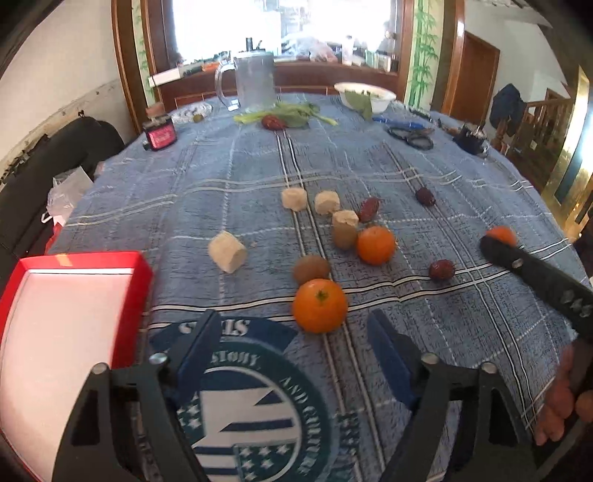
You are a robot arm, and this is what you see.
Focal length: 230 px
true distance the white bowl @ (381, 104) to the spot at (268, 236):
446mm.
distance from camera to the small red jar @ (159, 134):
322mm.
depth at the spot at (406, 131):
382mm.
